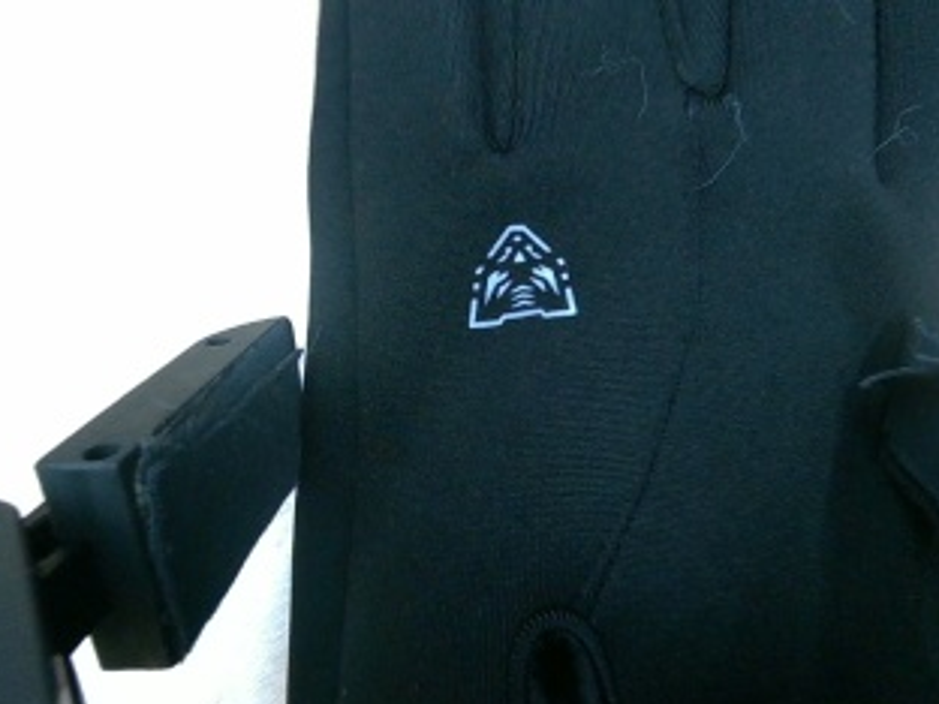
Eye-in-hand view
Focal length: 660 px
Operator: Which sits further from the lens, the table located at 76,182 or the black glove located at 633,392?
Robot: table
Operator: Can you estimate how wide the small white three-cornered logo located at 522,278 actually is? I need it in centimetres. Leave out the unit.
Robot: 1.3
